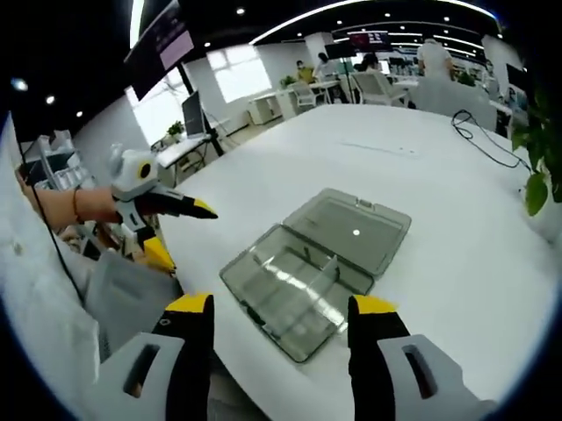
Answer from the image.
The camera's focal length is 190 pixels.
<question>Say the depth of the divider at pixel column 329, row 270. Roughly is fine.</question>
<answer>It's about 8 inches away.</answer>
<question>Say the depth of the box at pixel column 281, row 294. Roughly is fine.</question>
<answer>It's about 9 inches away.</answer>
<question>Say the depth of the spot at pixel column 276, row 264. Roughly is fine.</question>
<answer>It's about 11 inches away.</answer>
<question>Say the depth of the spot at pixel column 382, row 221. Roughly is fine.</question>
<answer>It's about 10 inches away.</answer>
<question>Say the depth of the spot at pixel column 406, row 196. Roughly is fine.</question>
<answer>It's about 12 inches away.</answer>
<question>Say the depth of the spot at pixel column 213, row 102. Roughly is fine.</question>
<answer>It's about 157 inches away.</answer>
